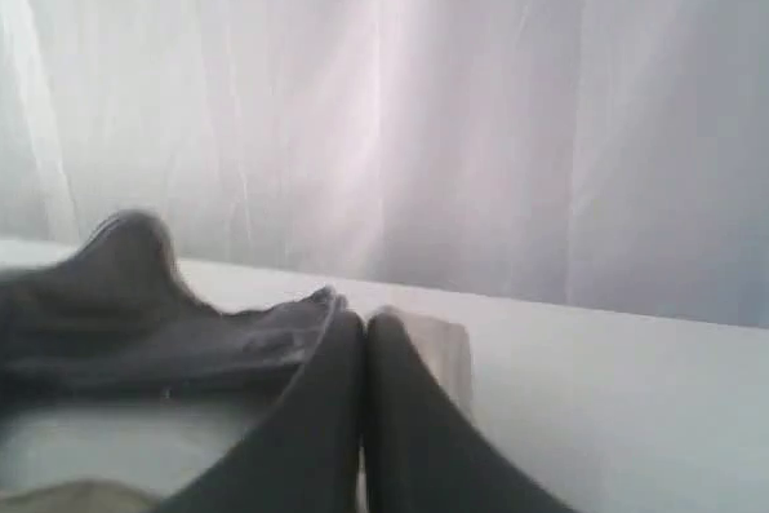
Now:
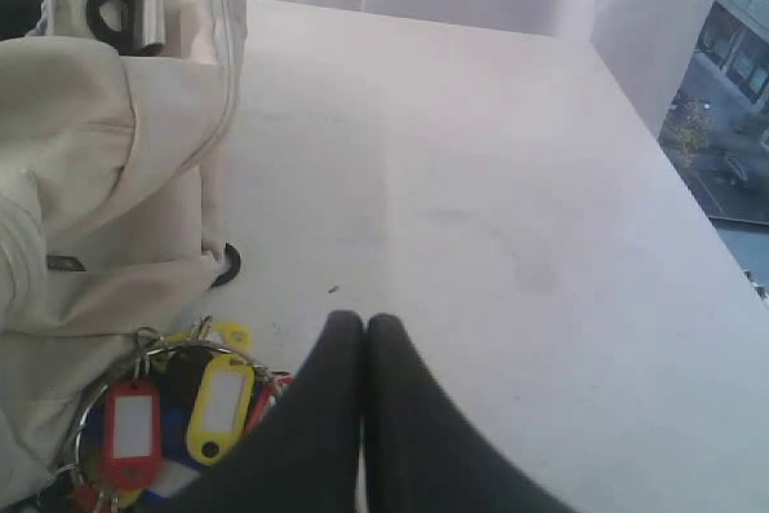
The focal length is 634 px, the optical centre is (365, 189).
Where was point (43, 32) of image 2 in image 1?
hidden
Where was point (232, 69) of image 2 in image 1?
hidden
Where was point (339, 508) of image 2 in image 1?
on the gripper
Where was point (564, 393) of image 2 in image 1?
out of view
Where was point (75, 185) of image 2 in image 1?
out of view
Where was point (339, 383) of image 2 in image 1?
on the gripper
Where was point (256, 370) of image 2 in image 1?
out of view
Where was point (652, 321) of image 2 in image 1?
out of view
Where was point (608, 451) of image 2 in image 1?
out of view
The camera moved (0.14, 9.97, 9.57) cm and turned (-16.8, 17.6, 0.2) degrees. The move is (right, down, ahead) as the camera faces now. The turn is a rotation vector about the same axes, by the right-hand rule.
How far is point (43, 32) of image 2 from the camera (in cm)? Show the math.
Same point in image 1: hidden, so can't triangulate
Estimated depth ≈ 27.0 cm
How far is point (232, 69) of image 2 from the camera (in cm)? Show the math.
Same point in image 1: hidden, so can't triangulate
Estimated depth ≈ 28.1 cm
